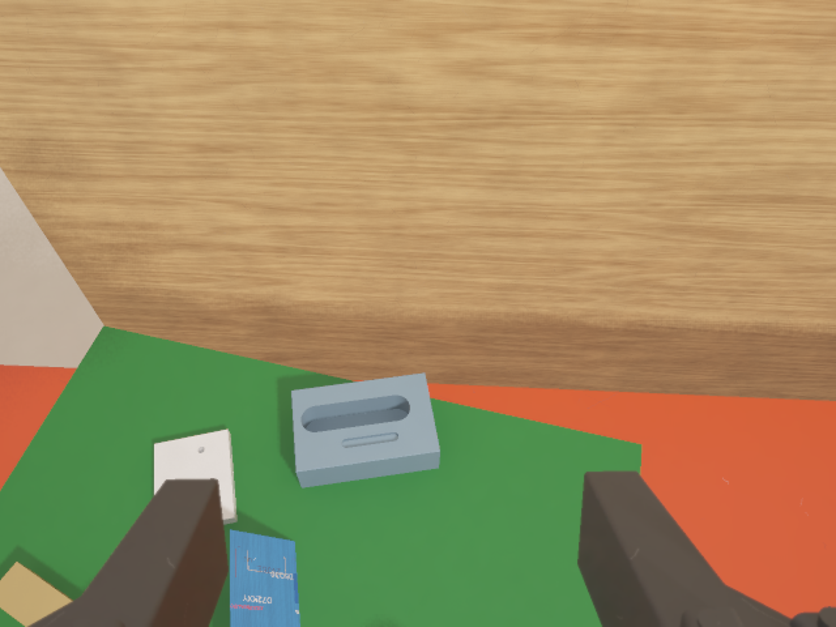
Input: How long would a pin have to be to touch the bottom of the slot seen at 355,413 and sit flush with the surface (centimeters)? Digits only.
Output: 2
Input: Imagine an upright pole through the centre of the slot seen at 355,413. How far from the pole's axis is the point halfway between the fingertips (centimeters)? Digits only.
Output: 18
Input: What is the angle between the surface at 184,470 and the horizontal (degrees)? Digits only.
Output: 0
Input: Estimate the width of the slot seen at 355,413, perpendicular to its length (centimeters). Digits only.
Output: 2
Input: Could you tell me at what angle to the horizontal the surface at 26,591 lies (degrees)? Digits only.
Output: 0
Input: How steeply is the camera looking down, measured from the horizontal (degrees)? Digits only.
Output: 54
